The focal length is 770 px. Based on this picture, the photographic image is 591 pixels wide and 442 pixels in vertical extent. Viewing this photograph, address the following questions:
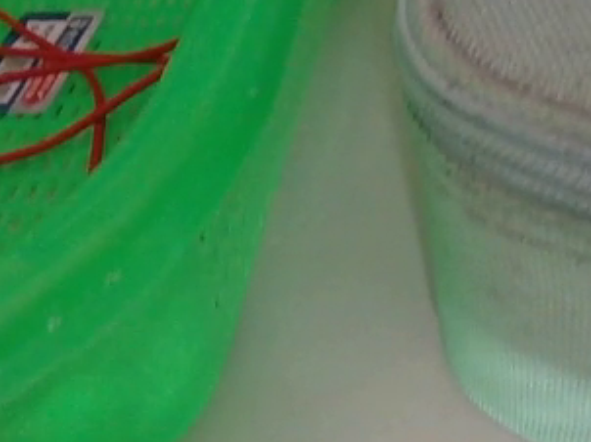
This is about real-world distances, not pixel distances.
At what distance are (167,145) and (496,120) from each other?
0.141 feet

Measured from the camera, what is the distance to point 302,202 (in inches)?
8.74

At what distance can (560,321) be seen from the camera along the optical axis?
0.384 ft

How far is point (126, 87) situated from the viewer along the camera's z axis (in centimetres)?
25.9

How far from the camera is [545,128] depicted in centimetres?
9.9

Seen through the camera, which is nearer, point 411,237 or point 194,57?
point 194,57

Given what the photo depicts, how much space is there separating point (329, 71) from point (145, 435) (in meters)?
0.141

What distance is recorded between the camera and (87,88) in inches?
10.59

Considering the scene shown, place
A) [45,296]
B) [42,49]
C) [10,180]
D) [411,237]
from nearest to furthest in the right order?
1. [45,296]
2. [411,237]
3. [10,180]
4. [42,49]

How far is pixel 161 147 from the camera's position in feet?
0.314

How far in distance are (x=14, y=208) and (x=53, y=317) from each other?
0.163 m

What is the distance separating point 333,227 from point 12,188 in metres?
0.101

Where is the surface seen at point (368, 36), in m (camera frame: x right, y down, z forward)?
(0.026, -0.064, 0.268)

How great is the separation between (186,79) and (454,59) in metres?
0.037

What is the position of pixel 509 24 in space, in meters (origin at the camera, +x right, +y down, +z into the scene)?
(0.031, -0.029, 0.110)

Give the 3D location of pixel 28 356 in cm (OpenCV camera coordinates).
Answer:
(-2.8, 1.5, 8.7)

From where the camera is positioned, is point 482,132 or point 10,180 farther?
point 10,180

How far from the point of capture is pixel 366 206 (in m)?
0.216

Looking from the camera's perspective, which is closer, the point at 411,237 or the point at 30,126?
the point at 411,237

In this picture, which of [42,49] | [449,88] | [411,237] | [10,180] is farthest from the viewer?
[42,49]

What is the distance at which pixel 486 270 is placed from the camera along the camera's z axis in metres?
0.123

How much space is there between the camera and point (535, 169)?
0.328 feet
